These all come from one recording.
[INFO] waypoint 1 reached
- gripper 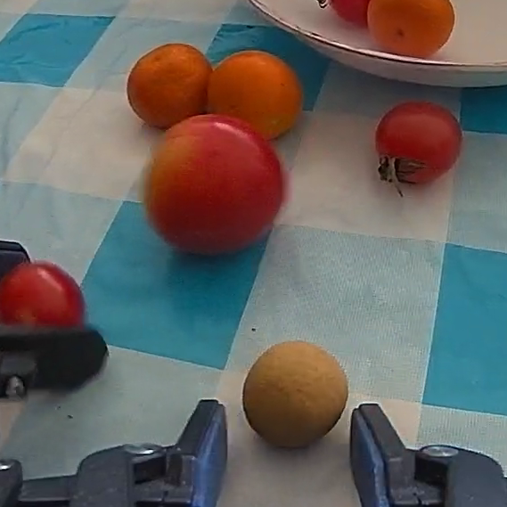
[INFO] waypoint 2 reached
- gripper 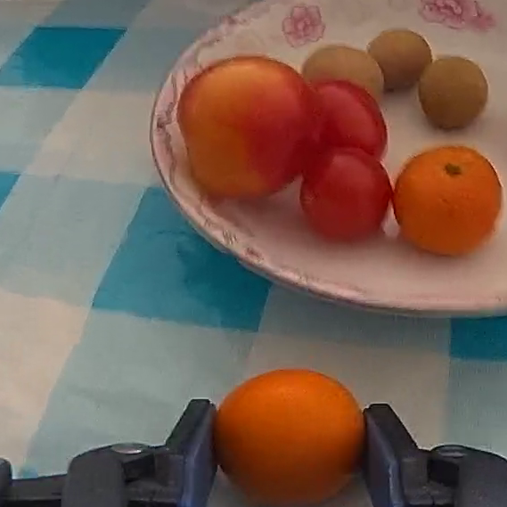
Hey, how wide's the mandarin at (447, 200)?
3.2 centimeters
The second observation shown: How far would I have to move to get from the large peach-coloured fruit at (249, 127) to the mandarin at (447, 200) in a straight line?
5.8 centimeters
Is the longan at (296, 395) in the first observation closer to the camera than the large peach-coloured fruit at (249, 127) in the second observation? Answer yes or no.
yes
